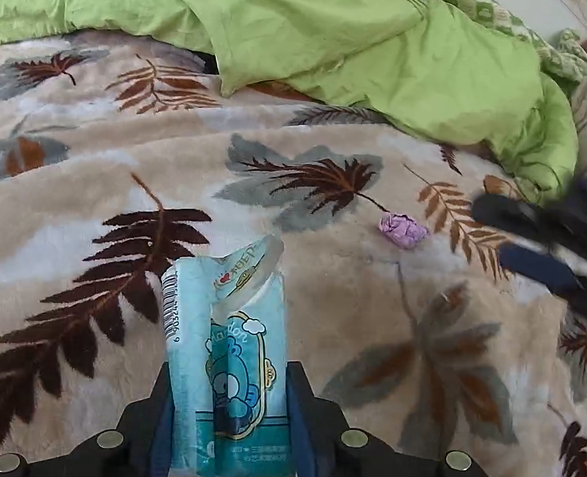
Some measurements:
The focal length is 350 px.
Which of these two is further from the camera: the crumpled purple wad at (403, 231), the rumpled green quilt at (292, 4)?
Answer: The more distant is the rumpled green quilt.
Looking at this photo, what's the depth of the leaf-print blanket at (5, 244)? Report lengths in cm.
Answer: It's roughly 14.4 cm from the lens.
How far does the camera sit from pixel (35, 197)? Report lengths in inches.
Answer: 6.6 in or so.
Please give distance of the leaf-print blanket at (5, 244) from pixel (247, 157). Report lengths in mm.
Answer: My estimate is 189 mm.
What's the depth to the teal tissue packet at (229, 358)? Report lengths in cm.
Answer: Somewhere near 10.1 cm.
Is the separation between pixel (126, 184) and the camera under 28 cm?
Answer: Yes.
